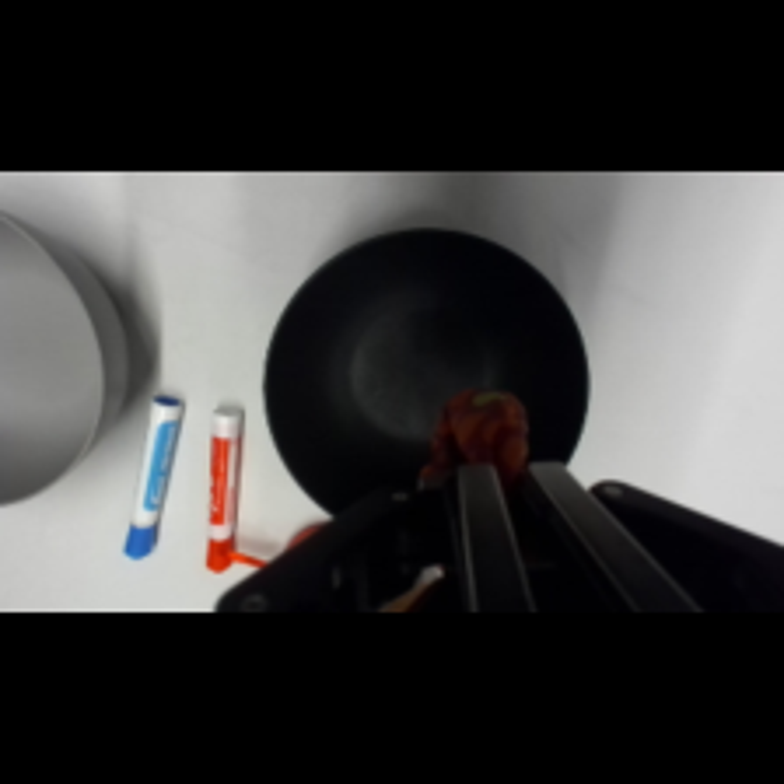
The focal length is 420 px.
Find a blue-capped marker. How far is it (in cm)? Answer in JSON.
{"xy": [166, 414], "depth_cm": 28.0}
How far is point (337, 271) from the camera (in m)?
0.227
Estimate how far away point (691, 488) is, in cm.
30.9
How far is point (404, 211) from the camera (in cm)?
26.8
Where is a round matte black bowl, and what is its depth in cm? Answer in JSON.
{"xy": [362, 362], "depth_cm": 28.4}
